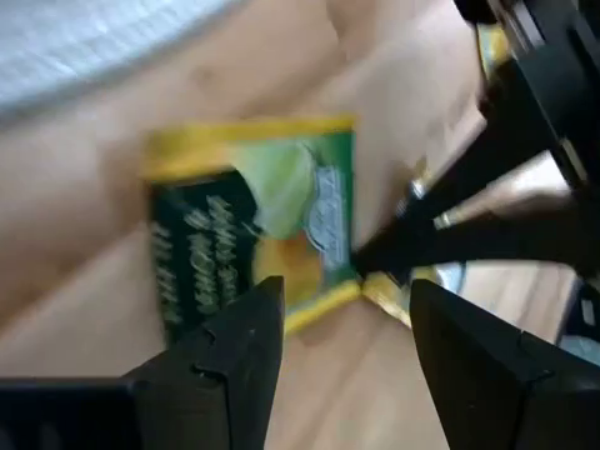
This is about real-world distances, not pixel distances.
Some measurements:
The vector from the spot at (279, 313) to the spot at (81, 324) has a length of 4.2 centimeters.
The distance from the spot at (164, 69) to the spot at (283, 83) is 3.6 centimeters.
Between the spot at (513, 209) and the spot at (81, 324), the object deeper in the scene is the spot at (513, 209).
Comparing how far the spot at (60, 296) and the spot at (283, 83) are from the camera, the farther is the spot at (283, 83).
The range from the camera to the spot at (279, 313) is 9.1 centimeters.
